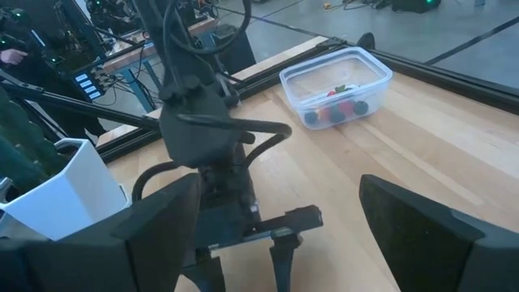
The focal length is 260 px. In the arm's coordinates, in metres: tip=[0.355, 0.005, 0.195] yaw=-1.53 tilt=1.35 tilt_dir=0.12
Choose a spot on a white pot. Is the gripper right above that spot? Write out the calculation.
White pot: pixel (79, 197)
Spot straight below the gripper: below the picture
Error right in the picture ≈ -0.309 m
Error up in the picture ≈ 0.177 m
Picture right, in the arm's axes = (cos(yaw), sin(yaw)) = (cos(-1.53), sin(-1.53)) = (0.041, -0.999)
Picture up, in the arm's axes = (-sin(yaw), cos(yaw)) = (0.999, 0.041)
Move = error right · picture right + error up · picture up = -0.309 · (0.041, -0.999) + 0.177 · (0.999, 0.041) = (0.164, 0.316) m
Target = tip + move = (0.355, 0.005) + (0.164, 0.316) = (0.519, 0.321) m
Distance to move = √(0.164² + 0.316²) = 0.356 m
Lined up (within 0.02 m)? 0.356 ≥ 0.02, so no
